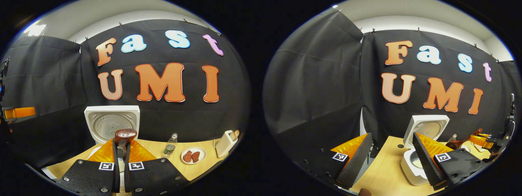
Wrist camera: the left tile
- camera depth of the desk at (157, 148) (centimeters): 53.3
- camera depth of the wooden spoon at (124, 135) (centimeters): 11.2
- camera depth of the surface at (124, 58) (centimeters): 68.7
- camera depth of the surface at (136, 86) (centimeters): 69.1
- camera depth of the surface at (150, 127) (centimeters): 68.1
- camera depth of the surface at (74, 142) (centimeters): 65.5
